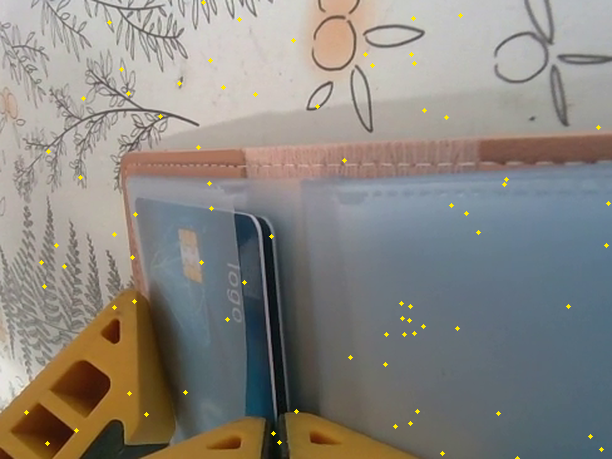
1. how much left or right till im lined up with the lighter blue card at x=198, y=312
0.7 in left
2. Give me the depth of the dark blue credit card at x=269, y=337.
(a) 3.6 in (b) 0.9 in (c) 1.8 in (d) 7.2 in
a
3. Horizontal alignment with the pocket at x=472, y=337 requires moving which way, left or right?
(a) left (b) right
b
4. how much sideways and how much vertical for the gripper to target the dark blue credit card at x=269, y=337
0.0 in left and 0.7 in up
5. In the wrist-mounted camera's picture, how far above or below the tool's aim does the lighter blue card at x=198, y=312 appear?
0.5 in up
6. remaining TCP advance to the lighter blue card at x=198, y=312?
0.9 in
